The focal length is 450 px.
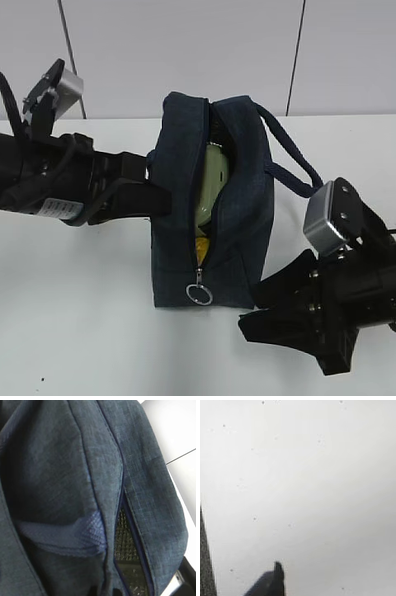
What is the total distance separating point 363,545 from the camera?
0.801 feet

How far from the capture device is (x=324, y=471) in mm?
283

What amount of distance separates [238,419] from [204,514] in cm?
8.0

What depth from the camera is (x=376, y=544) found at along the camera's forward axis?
0.792 feet

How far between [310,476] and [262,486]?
3.3 centimetres

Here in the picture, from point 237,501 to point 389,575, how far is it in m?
0.116

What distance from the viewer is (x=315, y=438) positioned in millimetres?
301

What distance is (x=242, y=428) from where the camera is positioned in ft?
1.094

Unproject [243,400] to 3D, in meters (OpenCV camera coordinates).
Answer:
(-0.041, -0.074, 0.351)

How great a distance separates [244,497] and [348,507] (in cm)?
7.2

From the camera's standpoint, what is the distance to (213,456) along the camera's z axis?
32.9 cm

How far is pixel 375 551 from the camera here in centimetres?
23.9

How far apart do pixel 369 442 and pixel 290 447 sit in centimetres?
5.5

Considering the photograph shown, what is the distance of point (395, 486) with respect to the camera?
25.7cm

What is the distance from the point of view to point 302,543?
0.853ft

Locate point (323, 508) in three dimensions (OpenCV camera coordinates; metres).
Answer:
(0.015, 0.006, 0.268)

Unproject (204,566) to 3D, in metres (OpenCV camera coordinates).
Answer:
(-0.258, 0.192, 1.310)

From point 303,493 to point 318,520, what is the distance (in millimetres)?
23
